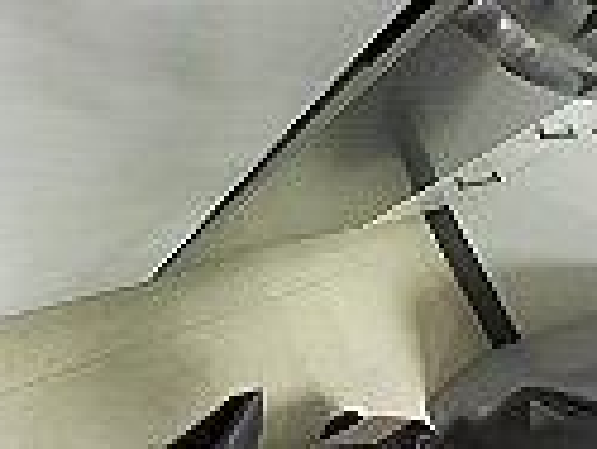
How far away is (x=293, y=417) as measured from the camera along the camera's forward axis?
38.05 inches

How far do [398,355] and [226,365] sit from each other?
21.41 inches

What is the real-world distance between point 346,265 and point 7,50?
1.093 meters

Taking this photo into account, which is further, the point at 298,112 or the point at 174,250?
the point at 174,250

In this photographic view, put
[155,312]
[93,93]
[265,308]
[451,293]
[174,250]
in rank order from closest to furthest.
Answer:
[93,93] → [174,250] → [155,312] → [265,308] → [451,293]

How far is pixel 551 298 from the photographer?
1.355 meters

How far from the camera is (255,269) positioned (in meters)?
1.087

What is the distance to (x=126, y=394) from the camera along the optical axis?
0.814 m

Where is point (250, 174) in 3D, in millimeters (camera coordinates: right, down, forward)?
(-62, -66, 570)

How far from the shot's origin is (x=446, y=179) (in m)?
1.052

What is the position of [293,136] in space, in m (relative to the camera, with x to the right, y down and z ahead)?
(-0.005, -0.099, 0.488)

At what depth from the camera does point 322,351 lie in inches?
42.99

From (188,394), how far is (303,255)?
0.476m

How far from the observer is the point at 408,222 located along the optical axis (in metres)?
1.576

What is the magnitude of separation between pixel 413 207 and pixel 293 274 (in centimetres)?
42.8

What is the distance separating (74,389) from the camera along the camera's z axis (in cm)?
77.7

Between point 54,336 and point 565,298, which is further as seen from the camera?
point 565,298

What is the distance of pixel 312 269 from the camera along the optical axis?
1.200 meters

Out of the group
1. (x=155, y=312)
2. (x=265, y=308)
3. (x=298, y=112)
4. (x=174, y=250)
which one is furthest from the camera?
(x=265, y=308)

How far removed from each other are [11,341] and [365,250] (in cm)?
92.8

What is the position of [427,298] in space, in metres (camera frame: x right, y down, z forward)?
(0.435, 0.250, 1.440)

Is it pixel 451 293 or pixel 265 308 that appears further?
pixel 451 293

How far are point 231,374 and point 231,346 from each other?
6.1 centimetres
